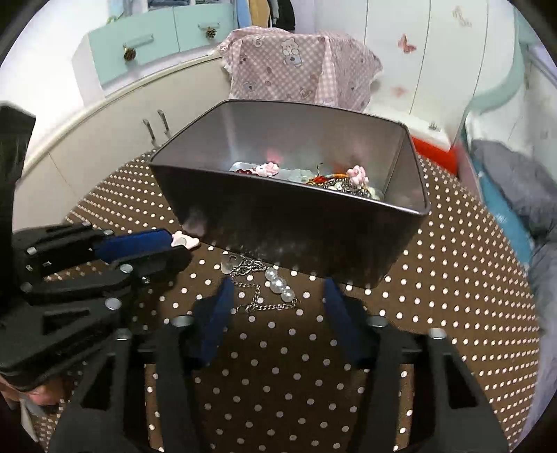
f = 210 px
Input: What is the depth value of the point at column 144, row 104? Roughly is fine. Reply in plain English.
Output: The z-distance from the camera to the point at column 144, row 104 is 53 cm.
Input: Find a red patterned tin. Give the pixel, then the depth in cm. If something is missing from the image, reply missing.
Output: missing
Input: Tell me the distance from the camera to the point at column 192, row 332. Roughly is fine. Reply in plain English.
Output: The point at column 192, row 332 has a depth from the camera of 7 cm.
